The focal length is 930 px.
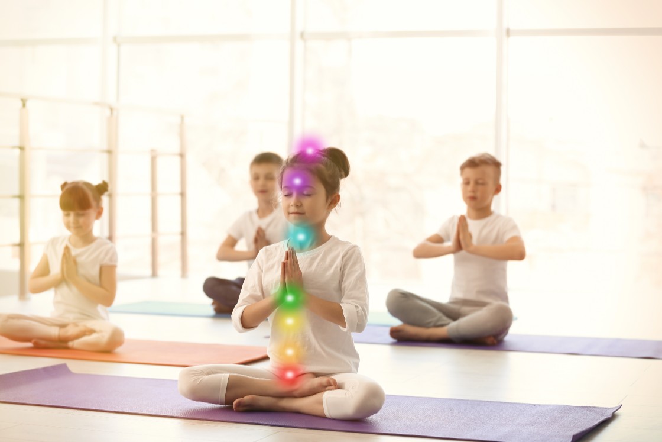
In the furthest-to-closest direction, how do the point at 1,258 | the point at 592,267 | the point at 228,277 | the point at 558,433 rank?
the point at 228,277 > the point at 592,267 > the point at 1,258 > the point at 558,433

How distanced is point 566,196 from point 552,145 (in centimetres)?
36

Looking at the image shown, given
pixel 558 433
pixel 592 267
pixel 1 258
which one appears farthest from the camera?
pixel 592 267

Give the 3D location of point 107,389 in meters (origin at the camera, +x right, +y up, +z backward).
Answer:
(-0.60, -0.45, -2.50)

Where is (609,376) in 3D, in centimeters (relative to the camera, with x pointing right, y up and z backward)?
(85, -47, -285)

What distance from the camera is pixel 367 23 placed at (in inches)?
266

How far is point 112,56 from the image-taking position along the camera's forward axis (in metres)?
6.78

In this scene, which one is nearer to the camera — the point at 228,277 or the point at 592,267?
the point at 592,267

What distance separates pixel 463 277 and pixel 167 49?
4142 millimetres

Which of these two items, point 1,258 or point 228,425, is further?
point 1,258

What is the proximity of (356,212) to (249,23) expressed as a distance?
1713mm

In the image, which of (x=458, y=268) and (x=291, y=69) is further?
(x=291, y=69)

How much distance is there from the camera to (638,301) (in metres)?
5.12

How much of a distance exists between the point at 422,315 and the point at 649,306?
1.85m

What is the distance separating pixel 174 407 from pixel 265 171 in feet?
6.40

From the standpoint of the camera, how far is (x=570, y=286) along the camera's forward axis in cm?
613

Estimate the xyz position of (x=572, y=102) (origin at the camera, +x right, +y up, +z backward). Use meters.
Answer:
(1.52, 0.75, -5.86)

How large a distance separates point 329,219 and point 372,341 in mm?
3965

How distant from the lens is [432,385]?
2639mm

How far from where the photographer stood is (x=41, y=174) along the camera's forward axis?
6.30 metres

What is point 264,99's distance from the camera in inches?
271

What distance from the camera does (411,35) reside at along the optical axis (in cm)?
602

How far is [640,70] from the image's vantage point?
5676 millimetres
